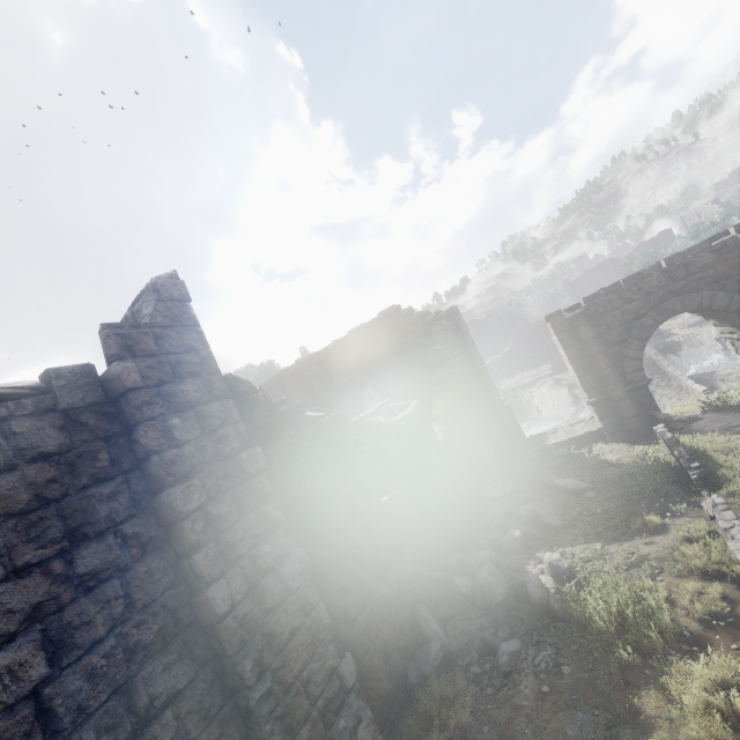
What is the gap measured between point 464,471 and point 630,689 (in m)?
6.71

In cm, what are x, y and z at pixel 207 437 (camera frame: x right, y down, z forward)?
(-194, 81, 441)

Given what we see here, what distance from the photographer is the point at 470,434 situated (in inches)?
520

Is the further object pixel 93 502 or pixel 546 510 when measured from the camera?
pixel 546 510

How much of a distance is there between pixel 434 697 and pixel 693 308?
1466cm

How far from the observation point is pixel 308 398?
21.7 meters

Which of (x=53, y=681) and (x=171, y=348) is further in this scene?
(x=171, y=348)

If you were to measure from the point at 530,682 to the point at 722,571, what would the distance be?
3207 mm

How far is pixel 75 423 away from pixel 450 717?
18.5ft

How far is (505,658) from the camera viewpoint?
547 cm

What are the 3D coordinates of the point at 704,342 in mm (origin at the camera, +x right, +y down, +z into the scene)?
(30477, -2474, 33688)

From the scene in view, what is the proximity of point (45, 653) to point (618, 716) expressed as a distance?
5.65 m

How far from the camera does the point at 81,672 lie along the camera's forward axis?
298cm

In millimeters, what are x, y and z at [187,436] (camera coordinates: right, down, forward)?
(-2074, 757, 4215)

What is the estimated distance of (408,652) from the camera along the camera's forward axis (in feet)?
19.8

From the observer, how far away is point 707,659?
4.29 meters

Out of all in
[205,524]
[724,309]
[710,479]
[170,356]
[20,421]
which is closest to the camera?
[20,421]

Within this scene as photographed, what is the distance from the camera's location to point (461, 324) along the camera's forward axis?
1772 centimetres

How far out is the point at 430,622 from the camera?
20.8ft

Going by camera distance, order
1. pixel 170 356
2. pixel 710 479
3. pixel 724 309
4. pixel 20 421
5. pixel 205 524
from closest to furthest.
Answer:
1. pixel 20 421
2. pixel 205 524
3. pixel 170 356
4. pixel 710 479
5. pixel 724 309

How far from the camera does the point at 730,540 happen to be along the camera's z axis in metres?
4.54

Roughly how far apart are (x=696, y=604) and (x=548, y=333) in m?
42.1

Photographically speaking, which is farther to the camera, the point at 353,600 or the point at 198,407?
the point at 353,600
